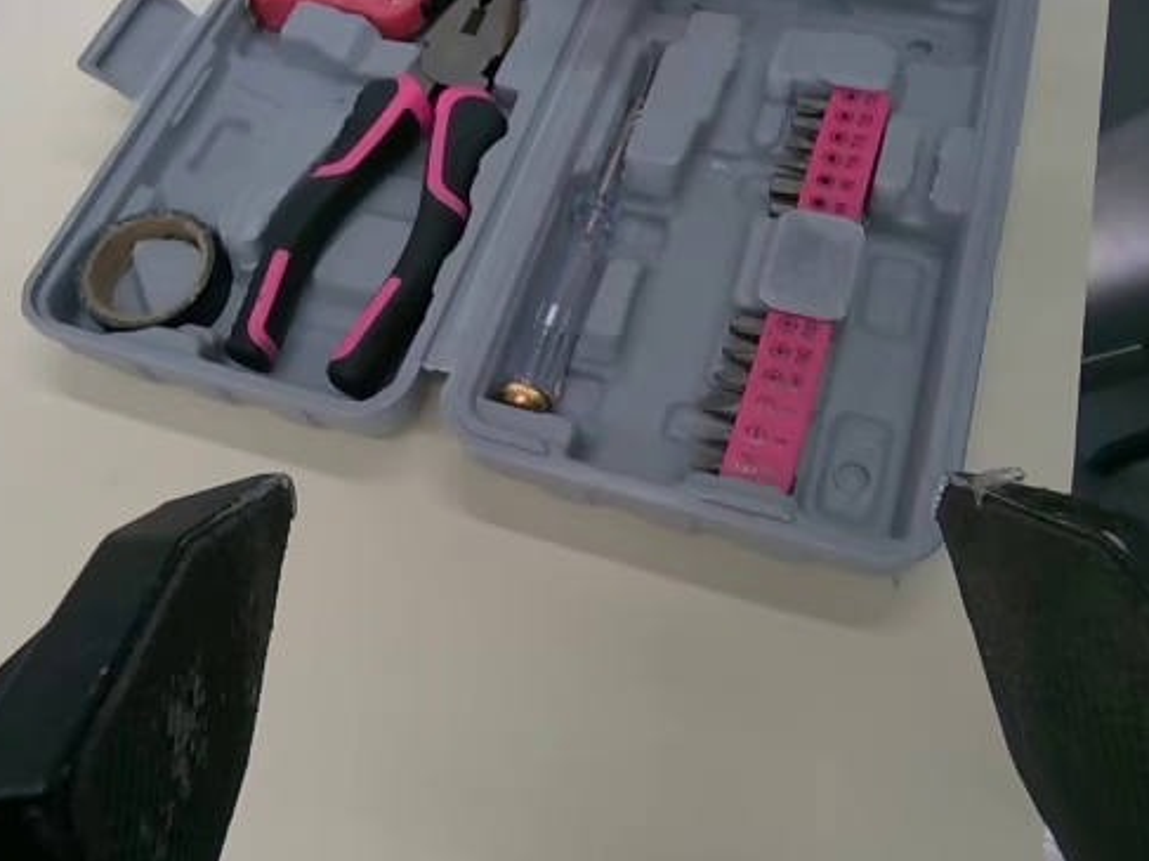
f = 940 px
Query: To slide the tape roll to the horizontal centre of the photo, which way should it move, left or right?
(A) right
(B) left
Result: (A)
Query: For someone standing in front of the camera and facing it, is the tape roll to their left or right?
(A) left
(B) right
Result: (B)
